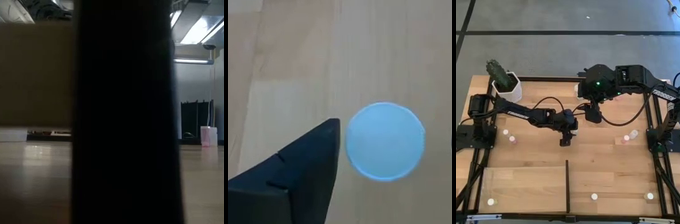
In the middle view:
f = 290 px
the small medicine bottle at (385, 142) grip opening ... 2.6 cm
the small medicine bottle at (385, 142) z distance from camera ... 9.3 cm
